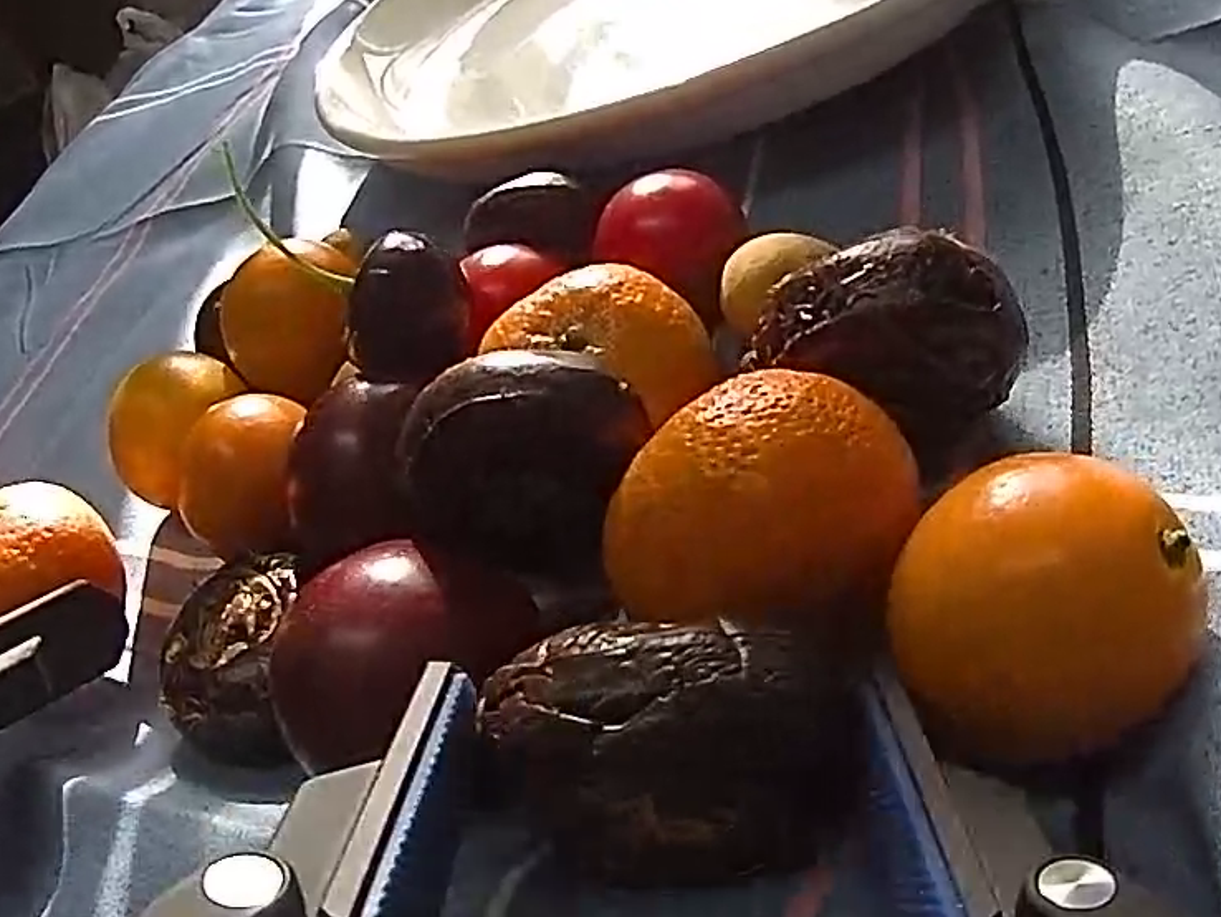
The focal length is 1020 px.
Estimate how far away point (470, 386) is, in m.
0.143
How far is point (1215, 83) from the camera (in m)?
0.199
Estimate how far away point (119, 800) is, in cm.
14.8
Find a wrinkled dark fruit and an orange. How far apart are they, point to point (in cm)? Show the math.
Wrinkled dark fruit: at (910, 316), depth ≈ 14.1 cm
Orange: at (1049, 601), depth ≈ 10.5 cm
Gap in the image plane ≈ 3.6 cm
Depth gap = 14.1 - 10.5 = 3.6 cm
Straight-line distance = √(gap in the image plane² + depth gap²) = √(3.6² + 3.6²) = 5.1 cm
